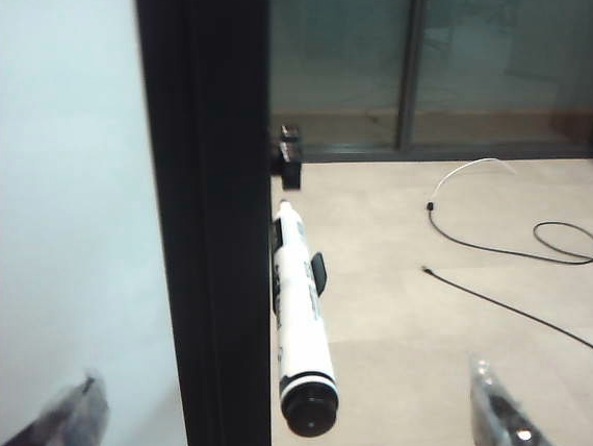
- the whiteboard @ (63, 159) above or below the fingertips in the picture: above
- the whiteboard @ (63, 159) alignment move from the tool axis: left by 2.9 inches / up by 0.6 inches
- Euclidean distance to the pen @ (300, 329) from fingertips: 2.0 inches
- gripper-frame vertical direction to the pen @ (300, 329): down
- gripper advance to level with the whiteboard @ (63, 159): 2.6 inches
